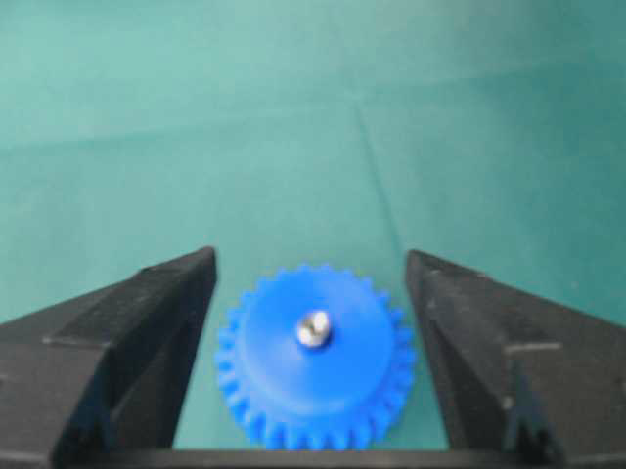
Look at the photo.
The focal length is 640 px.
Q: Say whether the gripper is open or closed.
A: It is open.
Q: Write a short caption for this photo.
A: Blue gear between two dark gripper fingers
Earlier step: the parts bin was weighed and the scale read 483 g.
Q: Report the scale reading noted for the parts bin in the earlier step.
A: 483 g
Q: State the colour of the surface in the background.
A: The surface is a teal green.
Q: What depth does the camera see the shaft located at [313, 328] at?
A: 238 mm
